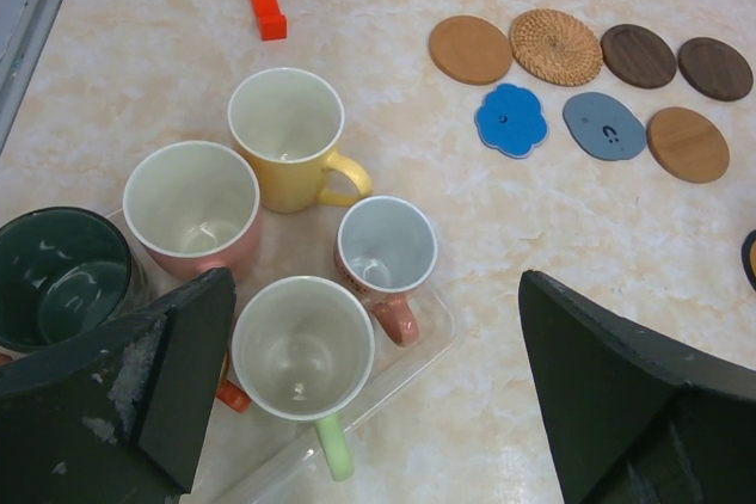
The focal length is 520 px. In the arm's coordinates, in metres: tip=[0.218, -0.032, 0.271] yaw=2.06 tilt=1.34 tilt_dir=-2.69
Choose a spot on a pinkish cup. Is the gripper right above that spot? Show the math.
Pinkish cup: pixel (190, 200)
Going straight down, the gripper lands at: (322, 397)
Offset right in the image ≈ -0.105 m
Offset up in the image ≈ 0.135 m
Image right, in the arm's axes = (cos(yaw), sin(yaw)) = (cos(2.06), sin(2.06)) = (-0.470, 0.883)
Image up, in the arm's axes = (-sin(yaw), cos(yaw)) = (-0.883, -0.470)
Move = offset right × image right + offset up × image up = -0.105 × (-0.470, 0.883) + 0.135 × (-0.883, -0.470) = (-0.070, -0.156) m
Target = tip + move = (0.218, -0.032) + (-0.070, -0.156) = (0.148, -0.188) m
Distance to move = √((-0.070)² + (-0.156)²) = 0.171 m
Lined up (within 0.02 m)? 0.171 ≥ 0.02, so no
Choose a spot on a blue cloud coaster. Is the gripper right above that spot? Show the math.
Blue cloud coaster: pixel (510, 115)
Going straight down, the gripper lands at: (322, 397)
Offset right in the image ≈ 0.178 m
Offset up in the image ≈ 0.275 m
Image right, in the arm's axes = (cos(yaw), sin(yaw)) = (cos(2.06), sin(2.06)) = (-0.470, 0.883)
Image up, in the arm's axes = (-sin(yaw), cos(yaw)) = (-0.883, -0.470)
Move = offset right × image right + offset up × image up = 0.178 × (-0.470, 0.883) + 0.275 × (-0.883, -0.470) = (-0.326, 0.028) m
Target = tip + move = (0.218, -0.032) + (-0.326, 0.028) = (-0.108, -0.004) m
Distance to move = √((-0.326)² + 0.028²) = 0.327 m
Lined up (within 0.02 m)? 0.327 ≥ 0.02, so no
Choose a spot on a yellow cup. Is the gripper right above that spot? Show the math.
Yellow cup: pixel (284, 109)
Going straight down, the gripper lands at: (322, 397)
Offset right in the image ≈ -0.041 m
Offset up in the image ≈ 0.208 m
Image right, in the arm's axes = (cos(yaw), sin(yaw)) = (cos(2.06), sin(2.06)) = (-0.470, 0.883)
Image up, in the arm's axes = (-sin(yaw), cos(yaw)) = (-0.883, -0.470)
Move = offset right × image right + offset up × image up = -0.041 × (-0.470, 0.883) + 0.208 × (-0.883, -0.470) = (-0.164, -0.134) m
Target = tip + move = (0.218, -0.032) + (-0.164, -0.134) = (0.054, -0.166) m
Distance to move = √((-0.164)² + (-0.134)²) = 0.212 m
Lined up (within 0.02 m)? 0.212 ≥ 0.02, so no
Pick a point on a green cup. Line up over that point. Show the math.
Green cup: pixel (56, 280)
Going straight down, the gripper lands at: (322, 397)
Offset right in the image ≈ -0.195 m
Offset up in the image ≈ 0.077 m
Image right, in the arm's axes = (cos(yaw), sin(yaw)) = (cos(2.06), sin(2.06)) = (-0.470, 0.883)
Image up, in the arm's axes = (-sin(yaw), cos(yaw)) = (-0.883, -0.470)
Move = offset right × image right + offset up × image up = -0.195 × (-0.470, 0.883) + 0.077 × (-0.883, -0.470) = (0.024, -0.208) m
Target = tip + move = (0.218, -0.032) + (0.024, -0.208) = (0.242, -0.240) m
Distance to move = √(0.024² + (-0.208)²) = 0.209 m
Lined up already (within 0.02 m)? 0.209 ≥ 0.02, so no
